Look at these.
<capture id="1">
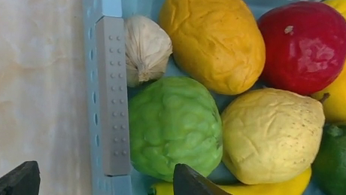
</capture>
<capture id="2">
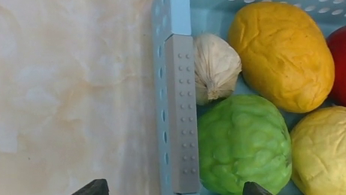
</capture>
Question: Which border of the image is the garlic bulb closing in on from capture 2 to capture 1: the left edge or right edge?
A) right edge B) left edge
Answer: B

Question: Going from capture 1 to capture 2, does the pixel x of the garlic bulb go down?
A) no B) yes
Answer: A

